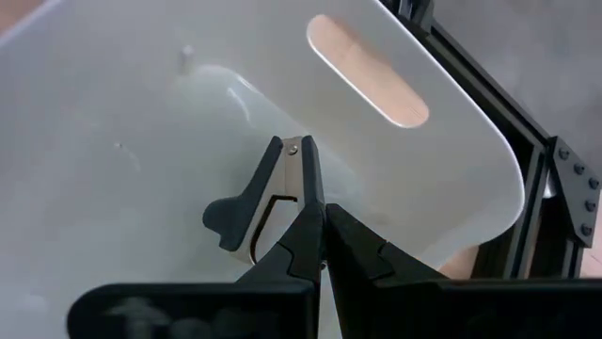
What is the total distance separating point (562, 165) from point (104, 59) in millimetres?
292

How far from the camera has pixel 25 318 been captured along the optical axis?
0.11 metres

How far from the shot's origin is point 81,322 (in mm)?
35

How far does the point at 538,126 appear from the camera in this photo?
0.724ft

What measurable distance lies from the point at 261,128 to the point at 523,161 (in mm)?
186

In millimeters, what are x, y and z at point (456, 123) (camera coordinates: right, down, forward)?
(66, -19, 128)

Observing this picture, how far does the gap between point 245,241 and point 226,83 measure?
0.278 ft

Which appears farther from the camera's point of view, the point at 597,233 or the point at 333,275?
the point at 597,233

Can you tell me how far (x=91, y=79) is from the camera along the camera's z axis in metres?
0.14

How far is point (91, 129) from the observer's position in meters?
0.13

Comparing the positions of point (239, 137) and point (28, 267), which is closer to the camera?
point (28, 267)

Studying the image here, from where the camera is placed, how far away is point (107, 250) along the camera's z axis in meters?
0.13

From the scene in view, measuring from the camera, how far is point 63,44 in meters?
0.14

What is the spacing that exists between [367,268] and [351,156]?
4.41 inches

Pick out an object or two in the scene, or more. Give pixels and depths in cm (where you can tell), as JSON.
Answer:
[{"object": "white bin", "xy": [442, 141]}, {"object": "stapler remover", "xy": [259, 212], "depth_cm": 12.9}]

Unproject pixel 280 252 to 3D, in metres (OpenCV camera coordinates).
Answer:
(-0.004, 0.019, 0.069)

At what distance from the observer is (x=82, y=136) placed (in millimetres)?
132

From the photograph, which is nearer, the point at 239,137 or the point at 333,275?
the point at 333,275
